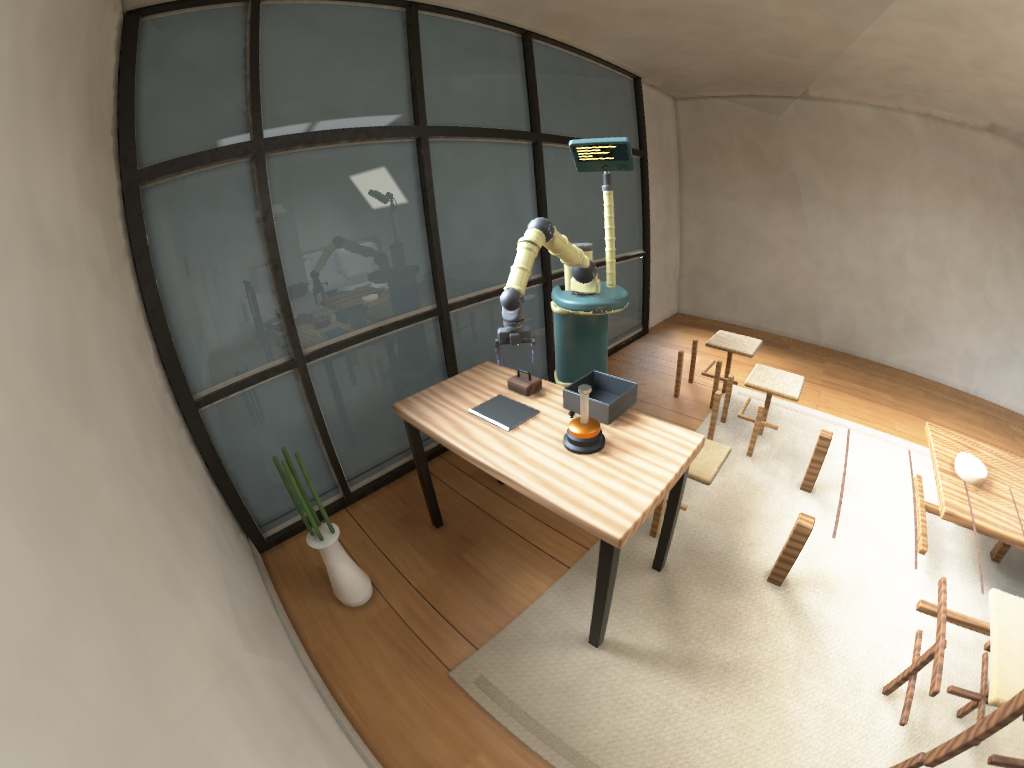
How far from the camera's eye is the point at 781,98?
2948mm

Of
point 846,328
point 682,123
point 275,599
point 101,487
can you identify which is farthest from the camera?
point 682,123

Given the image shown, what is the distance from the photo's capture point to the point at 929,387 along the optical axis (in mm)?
2636

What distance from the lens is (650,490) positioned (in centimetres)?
110.8

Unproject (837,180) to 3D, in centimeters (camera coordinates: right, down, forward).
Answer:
(364.0, -227.6, 293.5)

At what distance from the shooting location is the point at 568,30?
2.116m

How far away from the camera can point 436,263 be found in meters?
2.261

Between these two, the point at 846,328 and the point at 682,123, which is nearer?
the point at 846,328

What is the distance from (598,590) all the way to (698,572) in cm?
76.6

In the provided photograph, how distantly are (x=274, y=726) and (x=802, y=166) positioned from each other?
223.15 inches

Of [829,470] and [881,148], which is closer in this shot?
[829,470]

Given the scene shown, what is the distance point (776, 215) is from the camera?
3673 mm

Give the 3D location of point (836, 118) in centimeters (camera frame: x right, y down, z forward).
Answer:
(358.9, -293.7, 259.5)

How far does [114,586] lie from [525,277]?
1324 mm

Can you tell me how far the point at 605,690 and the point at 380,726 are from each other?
876 millimetres

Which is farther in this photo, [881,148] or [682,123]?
[682,123]

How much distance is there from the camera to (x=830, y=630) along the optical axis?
3.602ft

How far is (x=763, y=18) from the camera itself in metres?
1.424

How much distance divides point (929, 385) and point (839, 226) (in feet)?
6.952

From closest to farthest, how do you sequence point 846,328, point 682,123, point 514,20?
point 514,20, point 846,328, point 682,123

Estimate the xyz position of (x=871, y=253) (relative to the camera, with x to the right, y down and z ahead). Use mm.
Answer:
(4038, -1466, 2959)

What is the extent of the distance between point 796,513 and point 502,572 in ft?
5.513

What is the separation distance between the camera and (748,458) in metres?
2.272
